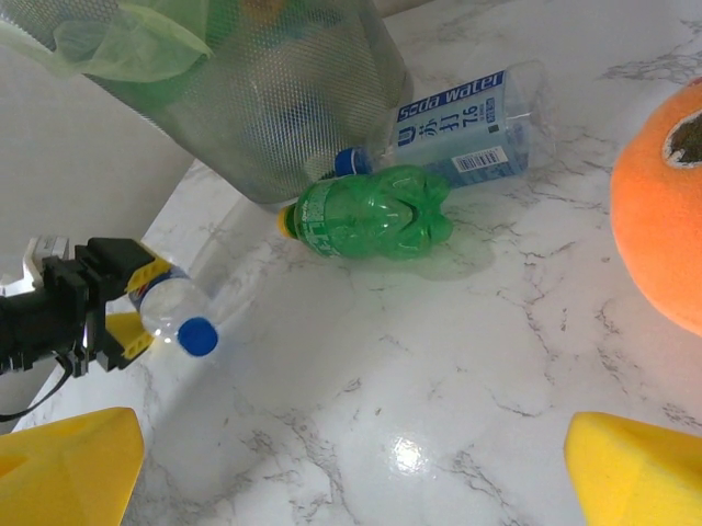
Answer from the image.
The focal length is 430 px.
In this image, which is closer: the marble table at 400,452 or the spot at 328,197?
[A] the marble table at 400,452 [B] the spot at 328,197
A

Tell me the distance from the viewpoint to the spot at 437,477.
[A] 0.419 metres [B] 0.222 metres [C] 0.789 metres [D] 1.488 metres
B

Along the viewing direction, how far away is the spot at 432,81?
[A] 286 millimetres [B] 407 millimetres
B

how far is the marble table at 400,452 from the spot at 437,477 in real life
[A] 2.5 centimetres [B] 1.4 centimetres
A

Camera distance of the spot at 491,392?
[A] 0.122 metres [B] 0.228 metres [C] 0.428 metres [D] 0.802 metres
B

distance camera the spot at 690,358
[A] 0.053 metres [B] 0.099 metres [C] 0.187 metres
C

